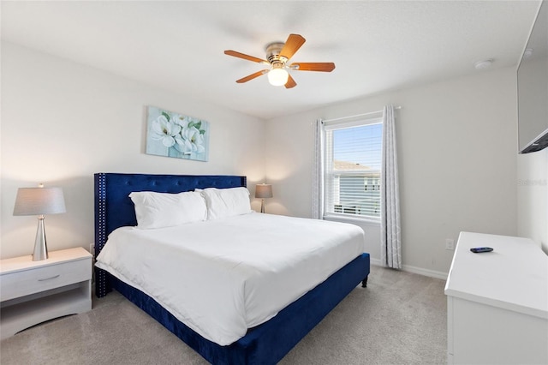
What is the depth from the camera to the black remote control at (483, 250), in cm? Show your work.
Edge pixels: (469, 250), (493, 249)
Physical span across the view ≈ 15.0 cm
Span in pixels = √((493 − 469)² + (250 − 249)²) = 24 px
Focal length ≈ 240 px
Distance from the camera = focal length × physical span ÷ span in pixels = 240 × 15.0 ÷ 24 = 150.0 cm
